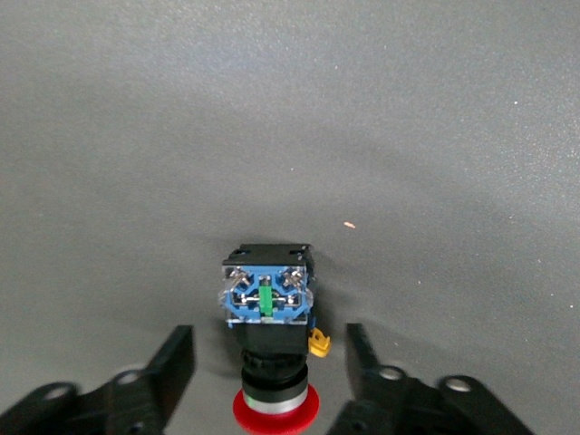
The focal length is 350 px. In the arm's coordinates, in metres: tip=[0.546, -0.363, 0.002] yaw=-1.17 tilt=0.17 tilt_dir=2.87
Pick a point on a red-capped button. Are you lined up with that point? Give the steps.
Red-capped button: at (269, 316)
Going straight down, the gripper lands at: (270, 354)
Offset right in the picture: about 0.005 m
Offset up in the picture: about 0.032 m
Picture right, in the arm's axes = (cos(yaw), sin(yaw)) = (cos(-1.17), sin(-1.17)) = (0.390, -0.921)
Picture up, in the arm's axes = (-sin(yaw), cos(yaw)) = (0.921, 0.390)
Move = offset right * picture right + offset up * picture up = 0.005 * (0.390, -0.921) + 0.032 * (0.921, 0.390) = (0.031, 0.008) m
Goal = tip + move = (0.546, -0.363) + (0.031, 0.008) = (0.577, -0.355) m
Distance to move = sqrt(0.031^2 + 0.008^2) = 0.032 m
Lined up (within 0.02 m)? 0.032 >= 0.02, so no
